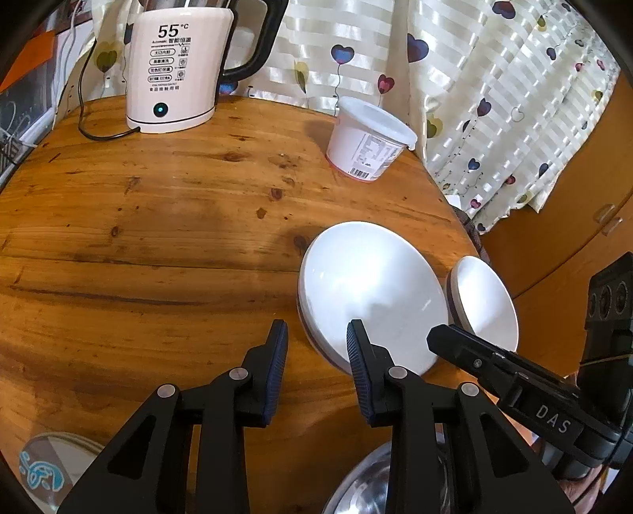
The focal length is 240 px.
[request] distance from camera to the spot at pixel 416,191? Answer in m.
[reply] 0.381 m
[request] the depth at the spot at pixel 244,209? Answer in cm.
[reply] 22.3 cm
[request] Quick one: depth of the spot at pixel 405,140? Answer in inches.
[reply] 10.4 in
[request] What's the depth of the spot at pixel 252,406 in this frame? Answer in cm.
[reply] 6.9 cm
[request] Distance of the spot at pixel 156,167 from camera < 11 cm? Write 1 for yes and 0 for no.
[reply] 0
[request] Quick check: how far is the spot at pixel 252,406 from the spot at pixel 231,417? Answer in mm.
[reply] 12 mm
